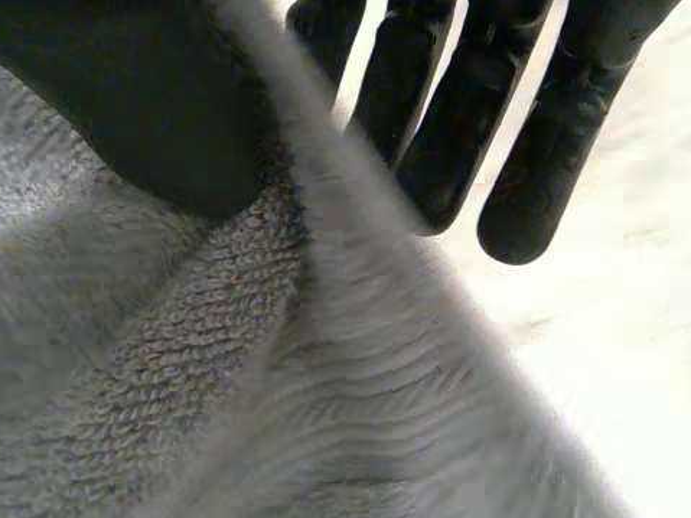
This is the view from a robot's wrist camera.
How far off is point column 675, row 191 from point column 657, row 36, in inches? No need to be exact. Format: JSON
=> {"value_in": 5}
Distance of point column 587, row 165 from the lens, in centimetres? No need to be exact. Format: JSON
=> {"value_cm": 48}
